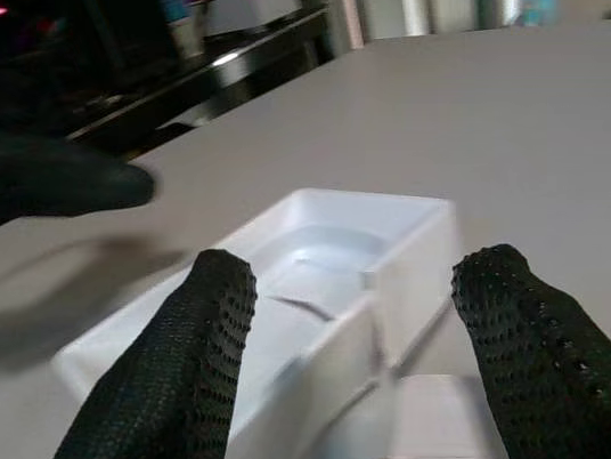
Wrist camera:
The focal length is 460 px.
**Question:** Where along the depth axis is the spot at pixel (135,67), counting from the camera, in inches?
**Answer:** Estimated at 35.9in.

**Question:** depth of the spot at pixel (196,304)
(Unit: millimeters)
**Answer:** About 78mm.

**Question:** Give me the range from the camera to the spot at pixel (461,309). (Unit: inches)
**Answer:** 4.0in from the camera.

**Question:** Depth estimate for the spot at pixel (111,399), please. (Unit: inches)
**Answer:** Roughly 2.4in.

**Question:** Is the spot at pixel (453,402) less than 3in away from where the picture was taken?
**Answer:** no

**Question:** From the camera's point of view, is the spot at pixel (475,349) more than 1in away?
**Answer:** yes

